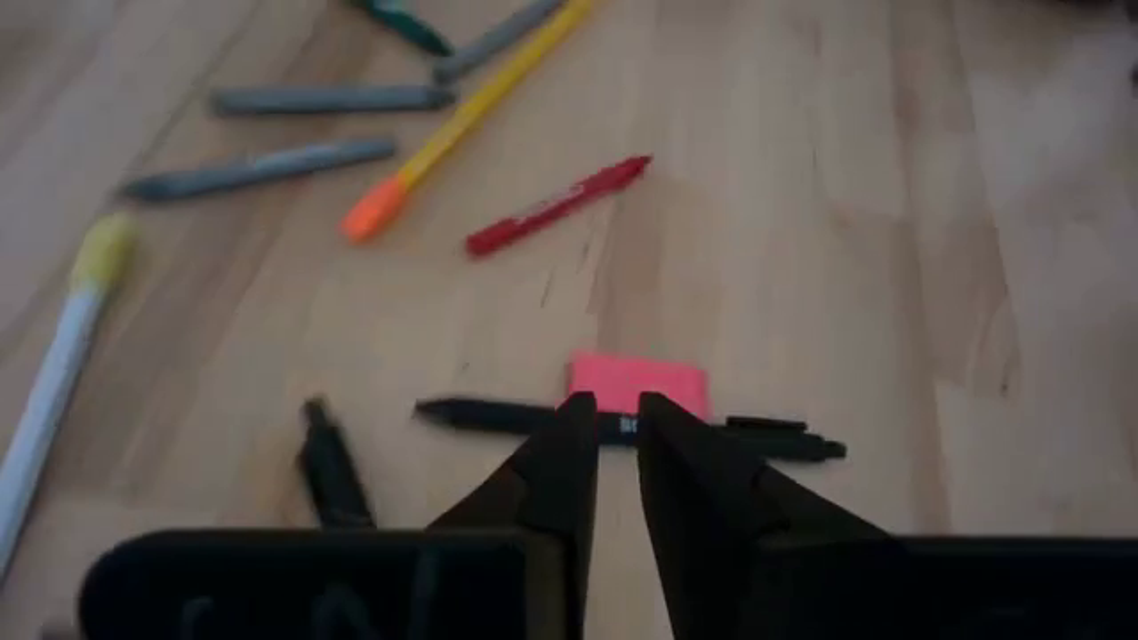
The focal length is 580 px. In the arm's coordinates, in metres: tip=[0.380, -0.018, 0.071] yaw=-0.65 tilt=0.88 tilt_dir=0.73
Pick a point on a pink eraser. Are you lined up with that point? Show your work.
Pink eraser: at (617, 379)
Spot straight below the gripper: (550, 511)
Gap right in the image ≈ 0.020 m
Gap up in the image ≈ 0.042 m
Image right, in the arm's axes = (cos(yaw), sin(yaw)) = (cos(-0.65), sin(-0.65)) = (0.796, -0.605)
Image up, in the arm's axes = (-sin(yaw), cos(yaw)) = (0.605, 0.796)
Move = gap right × image right + gap up × image up = 0.020 × (0.796, -0.605) + 0.042 × (0.605, 0.796) = (0.041, 0.021) m
New position = tip + move = (0.380, -0.018) + (0.041, 0.021) = (0.421, 0.003) m
Distance to move = √(0.041² + 0.021²) = 0.046 m
Lined up (within 0.02 m)? 0.046 ≥ 0.02, so no
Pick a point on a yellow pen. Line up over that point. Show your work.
Yellow pen: at (374, 212)
Spot straight below the gripper: (550, 511)
Gap right in the image ≈ -0.066 m
Gap up in the image ≈ 0.092 m
Image right, in the arm's axes = (cos(yaw), sin(yaw)) = (cos(-0.65), sin(-0.65)) = (0.796, -0.605)
Image up, in the arm's axes = (-sin(yaw), cos(yaw)) = (0.605, 0.796)
Move = gap right × image right + gap up × image up = -0.066 × (0.796, -0.605) + 0.092 × (0.605, 0.796) = (0.003, 0.113) m
New position = tip + move = (0.380, -0.018) + (0.003, 0.113) = (0.383, 0.095) m
Distance to move = √(0.003² + 0.113²) = 0.113 m
Lined up to begin with (within 0.02 m)? 0.113 ≥ 0.02, so no
